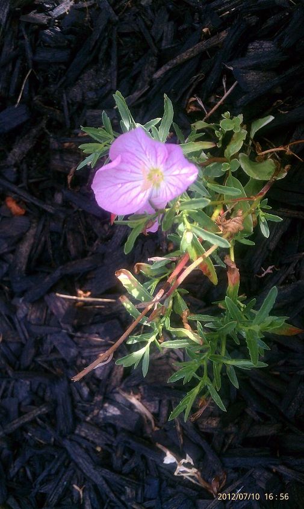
From the image, the width of the pink flower at pixel x=142, y=175 is estimated at 5 cm.
In reality, between the flower petal at pixel x=174, y=176 and the small plant at pixel x=195, y=236, the bigger object is the small plant.
The flower petal at pixel x=174, y=176 is at a depth of 33 cm.
The camera sees the pink flower at pixel x=142, y=175 at a depth of 35 cm.
Measured across, the small plant at pixel x=195, y=236 comes to 9 cm.
From where the picture was taken, the thin stick at pixel x=111, y=348 is about 37 cm away.
The estimated distance from the thin stick at pixel x=111, y=348 to the pink flower at pixel x=142, y=175 is 9 cm.
